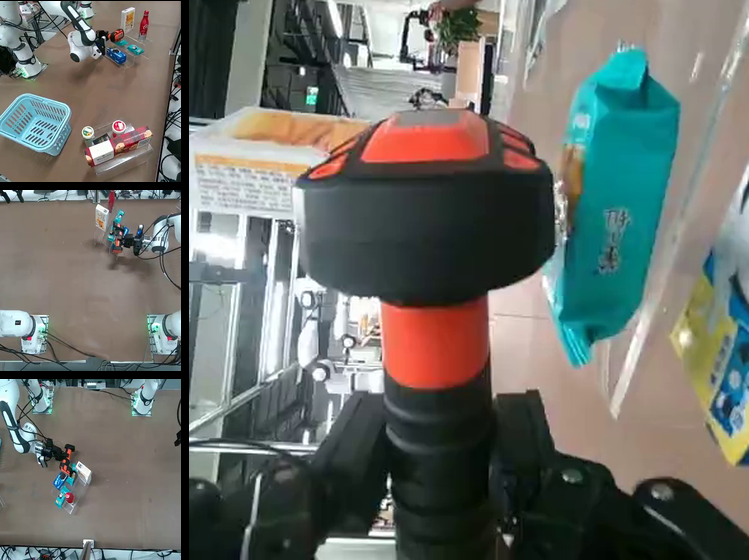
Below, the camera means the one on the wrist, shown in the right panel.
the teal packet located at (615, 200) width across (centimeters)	3.7
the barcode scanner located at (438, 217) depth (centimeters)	8.6
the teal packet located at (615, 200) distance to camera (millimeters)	182
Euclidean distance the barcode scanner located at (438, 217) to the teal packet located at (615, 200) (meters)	0.112
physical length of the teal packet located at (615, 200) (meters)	0.121
